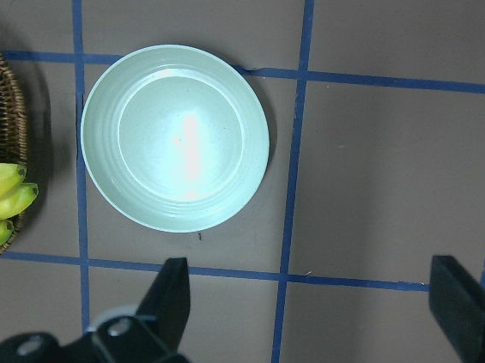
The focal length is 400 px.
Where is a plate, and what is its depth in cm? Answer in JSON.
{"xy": [174, 136], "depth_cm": 43.9}
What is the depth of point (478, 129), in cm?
43.9
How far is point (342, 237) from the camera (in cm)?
46.9
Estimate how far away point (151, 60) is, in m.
0.41
